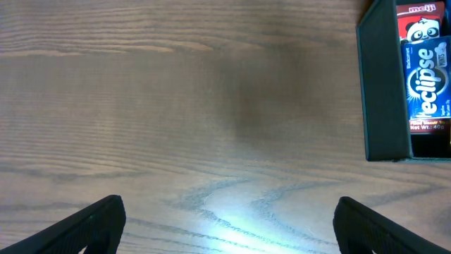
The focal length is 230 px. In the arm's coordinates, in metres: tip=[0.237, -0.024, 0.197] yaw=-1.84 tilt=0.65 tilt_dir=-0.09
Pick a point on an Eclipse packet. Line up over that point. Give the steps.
Eclipse packet: at (426, 53)
Spot straight below the gripper: (246, 182)
Offset right in the picture ≈ 0.175 m
Offset up in the picture ≈ 0.126 m
Picture right, in the arm's axes = (cos(yaw), sin(yaw)) = (cos(-1.84), sin(-1.84)) = (-0.266, -0.964)
Picture up, in the arm's axes = (-sin(yaw), cos(yaw)) = (0.964, -0.266)
Move = offset right × picture right + offset up × picture up = 0.175 × (-0.266, -0.964) + 0.126 × (0.964, -0.266) = (0.075, -0.202) m
Goal = tip + move = (0.237, -0.024) + (0.075, -0.202) = (0.312, -0.226) m
Length of the move = √(0.075² + (-0.202)²) = 0.215 m
Lined up before the move (within 0.02 m)? 0.215 ≥ 0.02, so no
